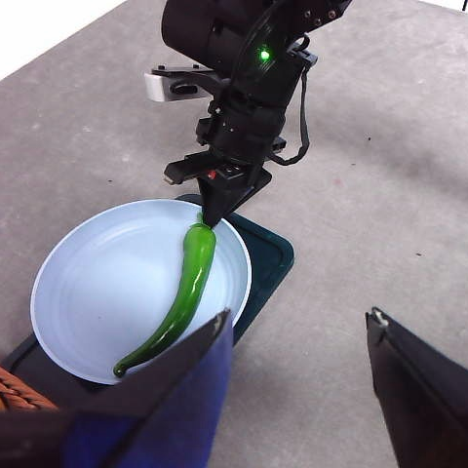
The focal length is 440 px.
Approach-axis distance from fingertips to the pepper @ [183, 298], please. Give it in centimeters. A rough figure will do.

25 cm from the fingertips.

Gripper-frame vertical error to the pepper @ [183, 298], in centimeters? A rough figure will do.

Shift 13 cm down.

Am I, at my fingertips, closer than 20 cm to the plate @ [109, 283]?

No

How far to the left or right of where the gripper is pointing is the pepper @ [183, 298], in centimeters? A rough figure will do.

That's 11 cm to the left.

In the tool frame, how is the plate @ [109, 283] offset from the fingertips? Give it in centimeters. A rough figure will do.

Move 18 cm to the left, 12 cm down and 27 cm forward.

